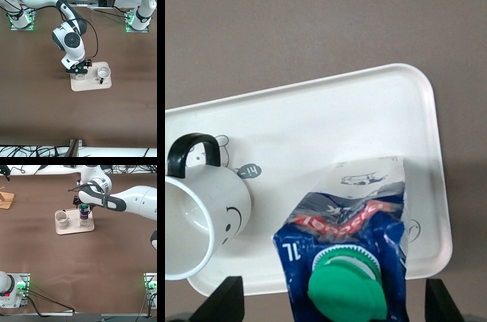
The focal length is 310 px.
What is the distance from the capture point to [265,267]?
0.363 m

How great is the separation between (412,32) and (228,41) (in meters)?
0.185

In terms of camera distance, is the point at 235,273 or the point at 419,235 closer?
the point at 419,235

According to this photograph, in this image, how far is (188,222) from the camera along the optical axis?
35.7cm

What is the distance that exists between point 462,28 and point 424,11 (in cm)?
3.9

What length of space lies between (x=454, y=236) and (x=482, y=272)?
2.00 inches

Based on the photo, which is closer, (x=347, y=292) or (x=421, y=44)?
(x=347, y=292)

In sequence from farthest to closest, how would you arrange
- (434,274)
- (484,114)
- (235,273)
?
(235,273), (434,274), (484,114)

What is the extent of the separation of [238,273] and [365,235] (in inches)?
11.16

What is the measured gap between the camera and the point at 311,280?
13.2 centimetres

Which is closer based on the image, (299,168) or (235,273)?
(299,168)

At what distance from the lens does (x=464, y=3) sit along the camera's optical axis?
27.7 cm

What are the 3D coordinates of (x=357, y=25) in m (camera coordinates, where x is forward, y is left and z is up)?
(0.300, -0.030, 0.131)

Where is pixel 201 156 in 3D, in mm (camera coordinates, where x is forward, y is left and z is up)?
(354, 136, 5)

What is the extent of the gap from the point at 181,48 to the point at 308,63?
0.448 feet

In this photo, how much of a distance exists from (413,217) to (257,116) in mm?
196

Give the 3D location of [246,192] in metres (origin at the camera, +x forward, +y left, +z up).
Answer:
(0.344, 0.086, -0.034)

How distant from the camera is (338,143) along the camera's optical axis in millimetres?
322

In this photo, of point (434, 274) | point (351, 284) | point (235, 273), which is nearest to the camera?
point (351, 284)

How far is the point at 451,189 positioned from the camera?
306 mm

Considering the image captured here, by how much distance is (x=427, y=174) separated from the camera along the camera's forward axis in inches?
12.07

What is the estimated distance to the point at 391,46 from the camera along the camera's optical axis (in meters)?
0.296

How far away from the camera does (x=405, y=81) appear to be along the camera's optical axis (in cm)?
29.7
